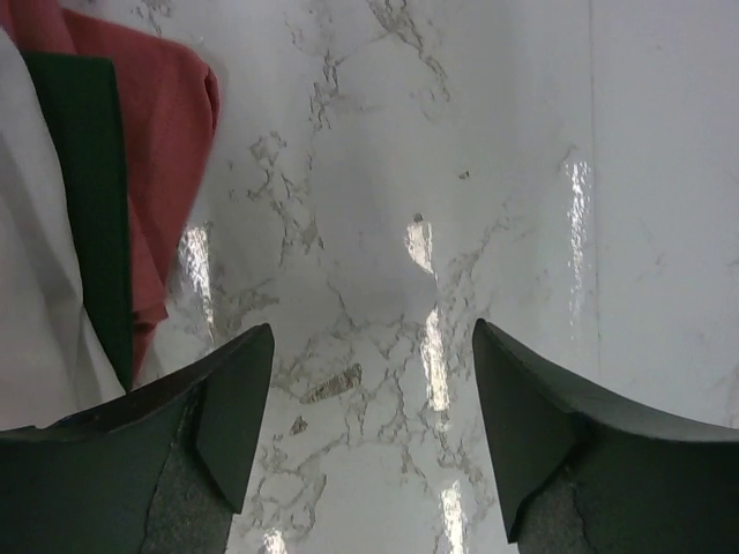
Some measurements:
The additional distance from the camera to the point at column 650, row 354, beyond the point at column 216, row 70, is 2.1 inches.
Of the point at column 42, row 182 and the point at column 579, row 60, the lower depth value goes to the point at column 42, row 182.
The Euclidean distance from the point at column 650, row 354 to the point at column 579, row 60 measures 5.0 inches.
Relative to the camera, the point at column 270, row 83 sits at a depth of 5.8 inches.
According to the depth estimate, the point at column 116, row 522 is 2.5 inches from the camera.
